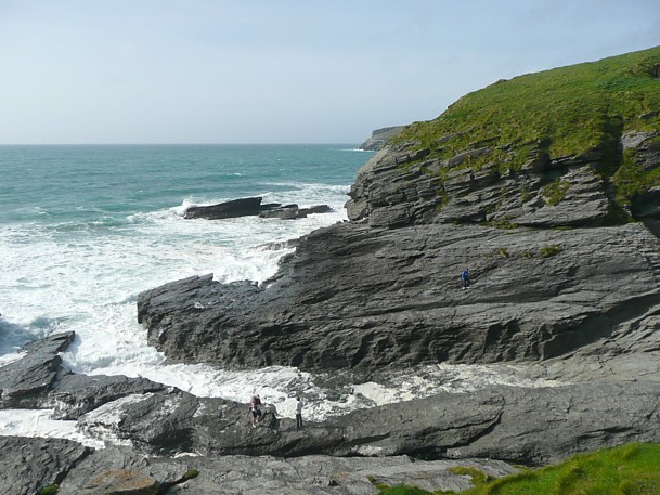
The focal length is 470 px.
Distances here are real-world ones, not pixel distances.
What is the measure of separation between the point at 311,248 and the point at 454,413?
15.1 metres

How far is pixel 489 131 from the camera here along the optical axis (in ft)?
116

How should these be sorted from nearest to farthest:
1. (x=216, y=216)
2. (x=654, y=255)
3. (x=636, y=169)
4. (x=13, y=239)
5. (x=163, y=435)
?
1. (x=163, y=435)
2. (x=654, y=255)
3. (x=636, y=169)
4. (x=13, y=239)
5. (x=216, y=216)

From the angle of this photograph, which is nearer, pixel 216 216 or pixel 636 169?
pixel 636 169

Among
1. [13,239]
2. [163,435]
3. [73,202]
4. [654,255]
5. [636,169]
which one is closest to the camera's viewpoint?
[163,435]

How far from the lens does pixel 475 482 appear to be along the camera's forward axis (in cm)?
1510

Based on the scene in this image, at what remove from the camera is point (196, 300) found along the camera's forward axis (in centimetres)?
2904

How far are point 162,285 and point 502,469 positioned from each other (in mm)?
23972

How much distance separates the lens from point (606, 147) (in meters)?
29.9

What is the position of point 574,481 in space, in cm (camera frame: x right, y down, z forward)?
(629, 602, 1218)

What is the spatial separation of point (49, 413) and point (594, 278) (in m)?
27.5

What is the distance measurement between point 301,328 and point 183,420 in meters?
7.60

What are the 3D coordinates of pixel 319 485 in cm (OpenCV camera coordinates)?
(-36, 798, 1578)

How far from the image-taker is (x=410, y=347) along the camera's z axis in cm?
2418

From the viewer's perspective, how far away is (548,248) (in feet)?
83.3

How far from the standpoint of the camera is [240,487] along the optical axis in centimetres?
1610

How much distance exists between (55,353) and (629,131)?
3751 cm

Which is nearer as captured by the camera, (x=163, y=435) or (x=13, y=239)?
(x=163, y=435)

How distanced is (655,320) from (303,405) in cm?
1694

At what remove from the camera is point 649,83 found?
36492mm

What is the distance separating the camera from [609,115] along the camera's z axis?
3309cm

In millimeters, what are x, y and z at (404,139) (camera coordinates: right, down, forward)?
(6354, -9210, 40205)

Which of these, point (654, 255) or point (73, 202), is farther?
point (73, 202)
